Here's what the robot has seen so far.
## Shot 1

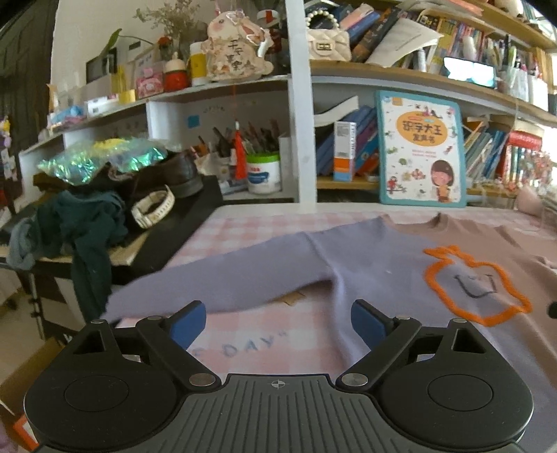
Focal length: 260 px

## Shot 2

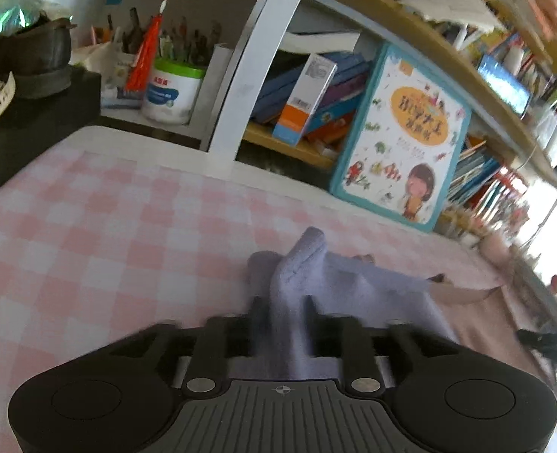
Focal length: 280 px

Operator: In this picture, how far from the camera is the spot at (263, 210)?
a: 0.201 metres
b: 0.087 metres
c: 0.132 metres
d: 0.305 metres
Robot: d
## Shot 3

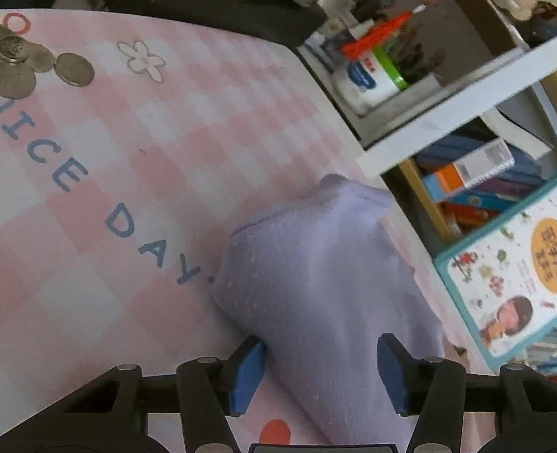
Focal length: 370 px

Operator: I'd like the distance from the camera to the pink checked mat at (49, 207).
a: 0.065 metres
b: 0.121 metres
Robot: b
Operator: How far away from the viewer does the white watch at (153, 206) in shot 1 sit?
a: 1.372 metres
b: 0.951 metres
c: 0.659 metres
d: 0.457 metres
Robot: d
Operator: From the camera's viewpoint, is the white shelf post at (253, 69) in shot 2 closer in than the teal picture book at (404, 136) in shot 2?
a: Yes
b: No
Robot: a
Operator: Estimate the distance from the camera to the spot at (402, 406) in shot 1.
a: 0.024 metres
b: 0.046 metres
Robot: b
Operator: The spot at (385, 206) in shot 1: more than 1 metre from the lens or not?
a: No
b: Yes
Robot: a
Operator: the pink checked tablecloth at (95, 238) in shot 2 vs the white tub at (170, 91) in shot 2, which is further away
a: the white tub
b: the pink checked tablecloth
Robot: a
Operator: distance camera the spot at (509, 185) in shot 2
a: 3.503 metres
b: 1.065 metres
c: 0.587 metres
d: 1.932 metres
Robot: c
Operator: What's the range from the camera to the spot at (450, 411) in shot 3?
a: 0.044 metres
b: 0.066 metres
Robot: b
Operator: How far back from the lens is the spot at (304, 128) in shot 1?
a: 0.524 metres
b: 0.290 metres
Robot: a
